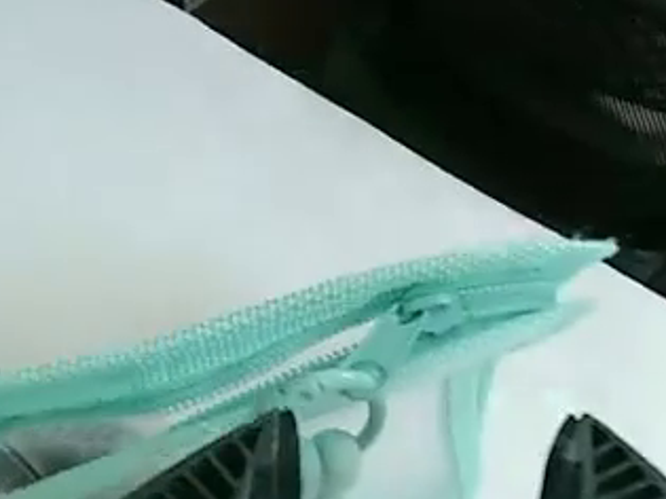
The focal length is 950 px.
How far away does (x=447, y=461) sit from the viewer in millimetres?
392

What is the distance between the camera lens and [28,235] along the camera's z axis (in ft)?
1.334

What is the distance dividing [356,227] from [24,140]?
15.6cm

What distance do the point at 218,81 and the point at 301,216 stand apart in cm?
9.1

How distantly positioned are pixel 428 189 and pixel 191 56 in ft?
0.458

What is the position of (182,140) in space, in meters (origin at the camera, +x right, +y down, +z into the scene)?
(-0.072, -0.052, 0.460)

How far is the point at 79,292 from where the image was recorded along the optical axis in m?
0.396

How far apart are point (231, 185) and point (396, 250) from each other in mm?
84

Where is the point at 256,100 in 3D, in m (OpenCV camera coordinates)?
(-0.039, -0.076, 0.489)

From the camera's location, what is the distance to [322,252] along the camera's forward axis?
44.1 centimetres

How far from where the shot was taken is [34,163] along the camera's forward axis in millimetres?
429

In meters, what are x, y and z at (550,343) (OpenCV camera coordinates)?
(0.102, 0.044, 0.443)

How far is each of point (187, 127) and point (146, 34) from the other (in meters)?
0.065

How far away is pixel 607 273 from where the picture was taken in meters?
0.479

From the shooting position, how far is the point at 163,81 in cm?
48.0

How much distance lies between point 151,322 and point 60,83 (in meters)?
0.139

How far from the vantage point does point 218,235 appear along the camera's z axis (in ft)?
1.417

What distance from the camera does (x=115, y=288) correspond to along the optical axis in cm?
40.1
